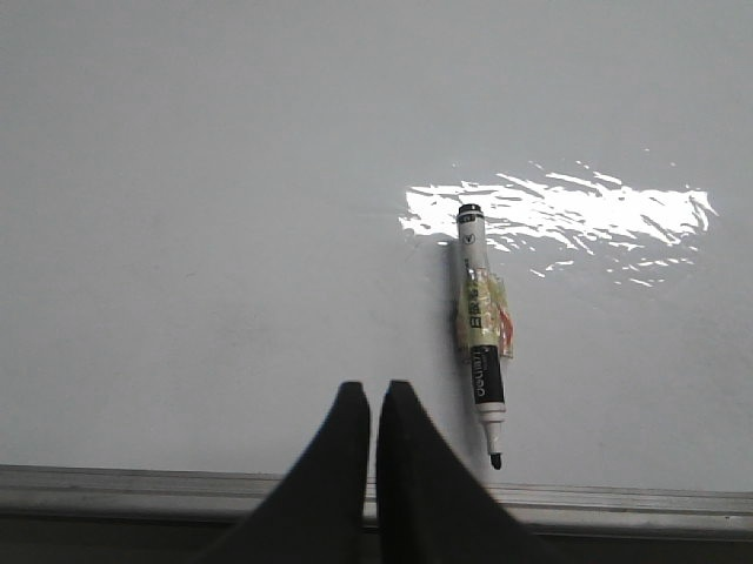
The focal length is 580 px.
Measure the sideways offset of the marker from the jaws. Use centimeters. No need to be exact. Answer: Right: 6 centimeters.
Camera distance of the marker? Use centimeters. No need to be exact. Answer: Approximately 29 centimeters.
